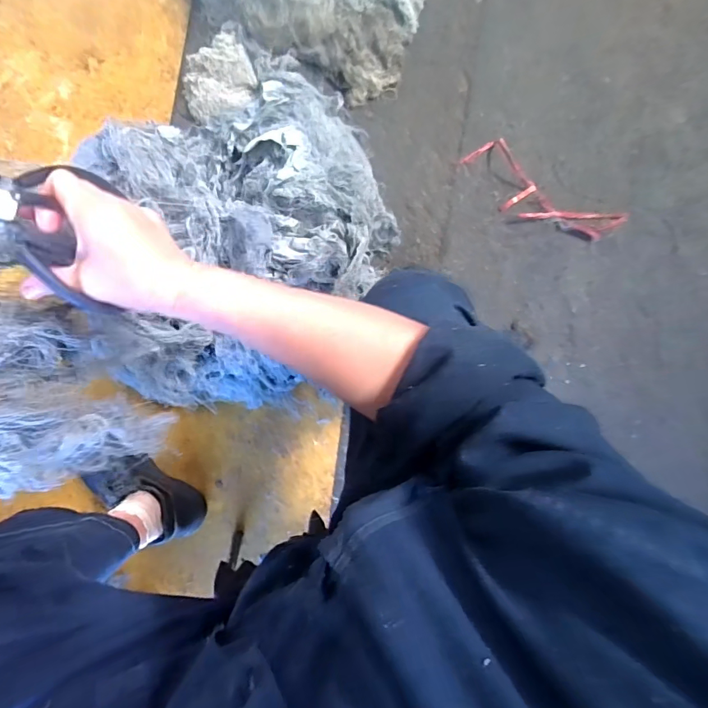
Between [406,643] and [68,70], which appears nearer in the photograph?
[406,643]

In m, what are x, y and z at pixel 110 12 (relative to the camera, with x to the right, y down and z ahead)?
(-0.488, -0.685, 0.886)

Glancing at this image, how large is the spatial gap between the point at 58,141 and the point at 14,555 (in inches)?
30.14

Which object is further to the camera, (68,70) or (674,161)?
(674,161)

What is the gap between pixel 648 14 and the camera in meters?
0.99

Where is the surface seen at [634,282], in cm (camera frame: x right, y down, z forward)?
(58.7, -14.9, 92.2)

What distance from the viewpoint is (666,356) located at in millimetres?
936

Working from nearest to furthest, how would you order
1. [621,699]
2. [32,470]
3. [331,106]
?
[621,699]
[32,470]
[331,106]

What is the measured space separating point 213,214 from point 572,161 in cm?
76.0

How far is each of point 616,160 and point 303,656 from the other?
111.6 cm

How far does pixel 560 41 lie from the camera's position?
99.3 cm

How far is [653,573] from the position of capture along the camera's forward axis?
171 millimetres

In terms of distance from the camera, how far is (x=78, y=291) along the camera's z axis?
323 mm

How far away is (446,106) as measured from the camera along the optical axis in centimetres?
88.6

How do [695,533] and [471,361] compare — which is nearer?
[695,533]

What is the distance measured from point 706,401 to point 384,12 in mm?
1041

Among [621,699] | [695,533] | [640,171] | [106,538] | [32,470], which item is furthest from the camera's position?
[640,171]

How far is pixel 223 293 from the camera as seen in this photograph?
1.072 feet

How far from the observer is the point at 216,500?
83.2 centimetres

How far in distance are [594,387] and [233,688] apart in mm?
796

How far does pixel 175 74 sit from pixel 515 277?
0.79m

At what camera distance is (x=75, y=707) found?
391 millimetres

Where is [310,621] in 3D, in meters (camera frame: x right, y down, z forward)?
(-0.026, 0.158, 0.261)
